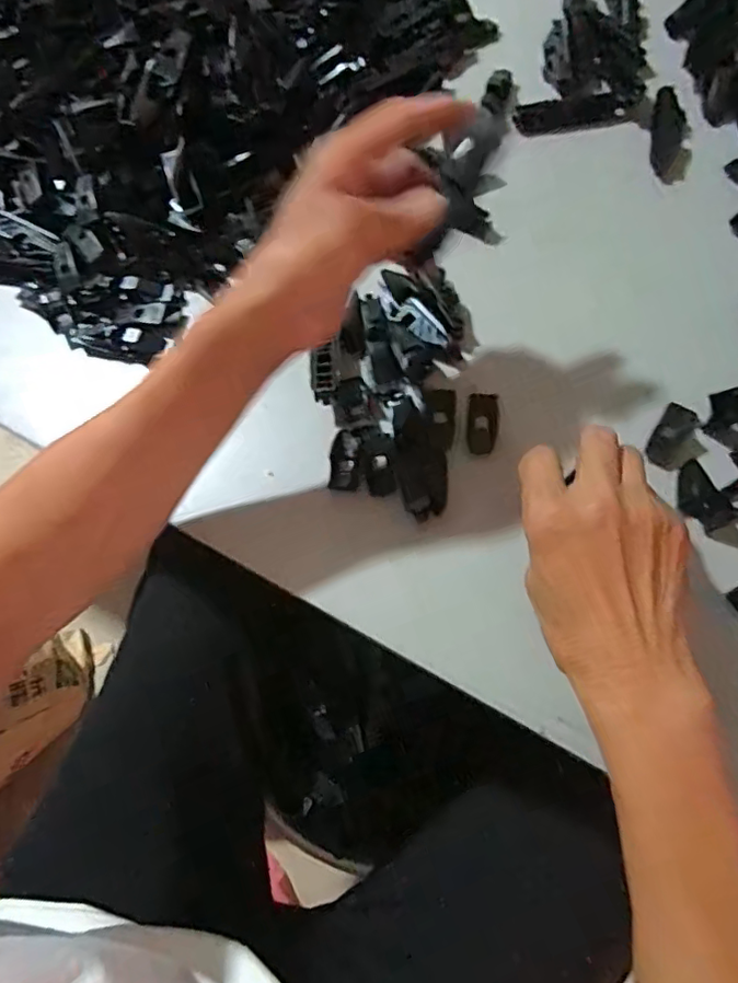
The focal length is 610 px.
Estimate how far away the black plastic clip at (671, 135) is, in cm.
44.8
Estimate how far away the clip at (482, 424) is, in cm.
38.1
